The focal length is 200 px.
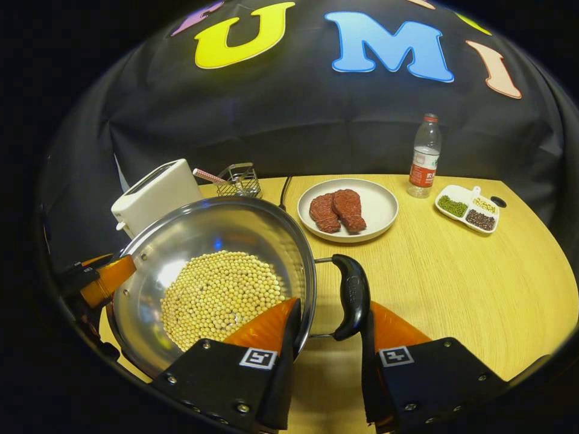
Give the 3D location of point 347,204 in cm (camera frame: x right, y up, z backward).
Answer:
(11.8, 2.9, -38.4)

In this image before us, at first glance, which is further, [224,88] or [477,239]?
[224,88]

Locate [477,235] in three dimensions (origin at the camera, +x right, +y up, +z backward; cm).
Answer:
(36.7, -4.1, -24.6)

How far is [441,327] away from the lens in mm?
155

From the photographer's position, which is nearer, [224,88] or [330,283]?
[330,283]

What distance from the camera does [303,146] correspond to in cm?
52.6

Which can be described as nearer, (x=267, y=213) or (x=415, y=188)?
(x=267, y=213)

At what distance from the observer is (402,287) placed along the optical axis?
23.0 centimetres

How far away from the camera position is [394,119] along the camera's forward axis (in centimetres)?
40.6

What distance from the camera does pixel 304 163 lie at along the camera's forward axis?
0.560m

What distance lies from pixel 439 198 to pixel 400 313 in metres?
0.324

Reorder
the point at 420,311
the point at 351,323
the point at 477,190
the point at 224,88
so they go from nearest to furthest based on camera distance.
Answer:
the point at 351,323 < the point at 420,311 < the point at 477,190 < the point at 224,88

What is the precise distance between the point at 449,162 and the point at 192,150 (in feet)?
2.724

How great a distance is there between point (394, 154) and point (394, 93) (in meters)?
0.212

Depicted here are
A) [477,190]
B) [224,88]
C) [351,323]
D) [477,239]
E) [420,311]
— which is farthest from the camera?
[224,88]

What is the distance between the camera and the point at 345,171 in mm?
552

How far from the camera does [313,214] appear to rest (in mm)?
383

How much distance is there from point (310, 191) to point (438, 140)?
1.074 feet

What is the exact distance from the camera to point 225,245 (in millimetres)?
269

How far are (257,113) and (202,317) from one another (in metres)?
0.554

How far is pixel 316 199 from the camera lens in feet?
1.363

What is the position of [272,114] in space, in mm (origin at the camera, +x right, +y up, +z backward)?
(-61, 328, -476)

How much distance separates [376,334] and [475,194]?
19.95 inches
